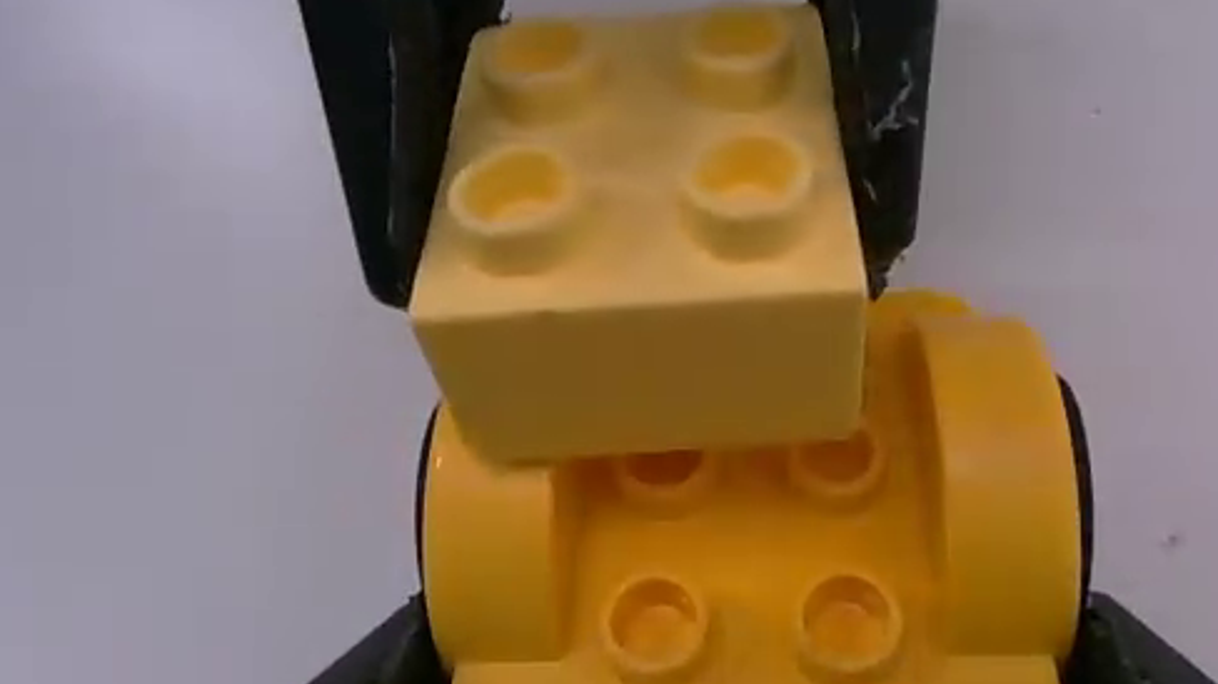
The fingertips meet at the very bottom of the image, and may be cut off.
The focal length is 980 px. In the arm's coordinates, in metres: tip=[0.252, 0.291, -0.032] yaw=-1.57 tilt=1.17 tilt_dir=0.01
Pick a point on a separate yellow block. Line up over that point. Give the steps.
Separate yellow block: pixel (642, 280)
Spot straight below the gripper: (761, 657)
Error right in the picture ≈ -0.006 m
Error up in the picture ≈ 0.013 m
Picture right, in the arm's axes = (cos(yaw), sin(yaw)) = (cos(-1.57), sin(-1.57)) = (0.001, -1.000)
Picture up, in the arm's axes = (-sin(yaw), cos(yaw)) = (1.000, 0.001)
Move = error right · picture right + error up · picture up = -0.006 · (0.001, -1.000) + 0.013 · (1.000, 0.001) = (0.013, 0.006) m
New position = tip + move = (0.252, 0.291) + (0.013, 0.006) = (0.265, 0.297) m
Length of the move = √(0.013² + 0.006²) = 0.014 m
Lined up to begin with (within 0.02 m)? 0.014 < 0.02, so yes
